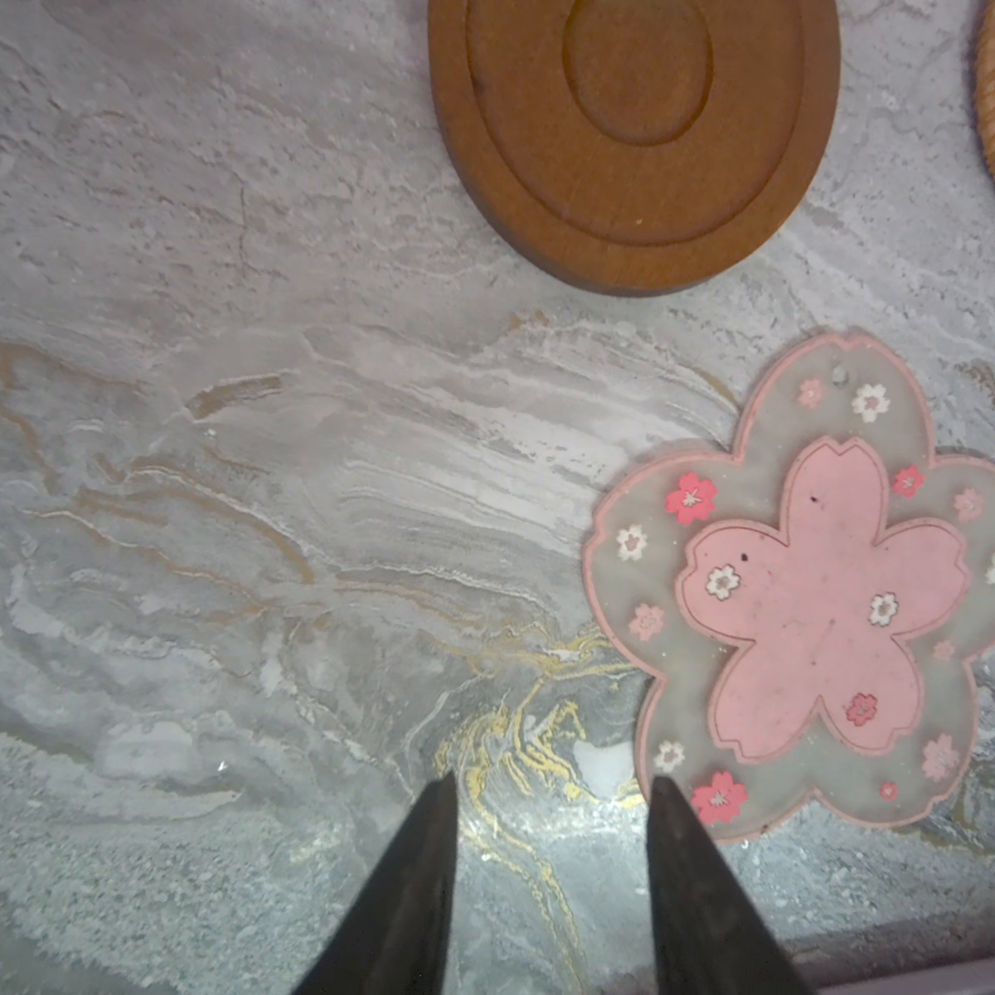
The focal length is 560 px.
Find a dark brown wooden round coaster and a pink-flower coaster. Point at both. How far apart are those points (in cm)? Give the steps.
Dark brown wooden round coaster: at (633, 122), depth ≈ 14.7 cm
Pink-flower coaster: at (810, 575), depth ≈ 17.7 cm
Difference across the image ≈ 13.1 cm
Depth difference = 17.7 − 14.7 = 3.0 cm
Straight-line distance = √(difference across the image² + depth difference²) = √(13.1² + 3.0²) = 13.4 cm
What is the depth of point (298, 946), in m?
0.165
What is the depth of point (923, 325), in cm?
17.5
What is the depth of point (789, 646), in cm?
17.8
